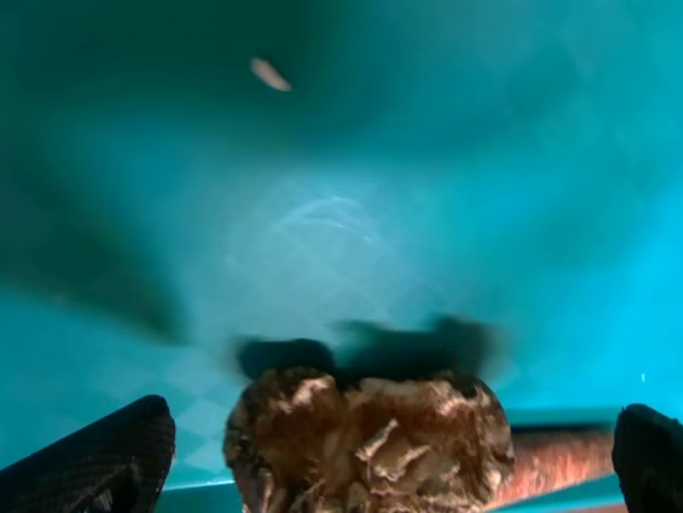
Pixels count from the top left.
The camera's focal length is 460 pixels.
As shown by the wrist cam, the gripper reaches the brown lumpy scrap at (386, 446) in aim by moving down.
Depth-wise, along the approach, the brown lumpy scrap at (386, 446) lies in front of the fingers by 0.6 centimetres.
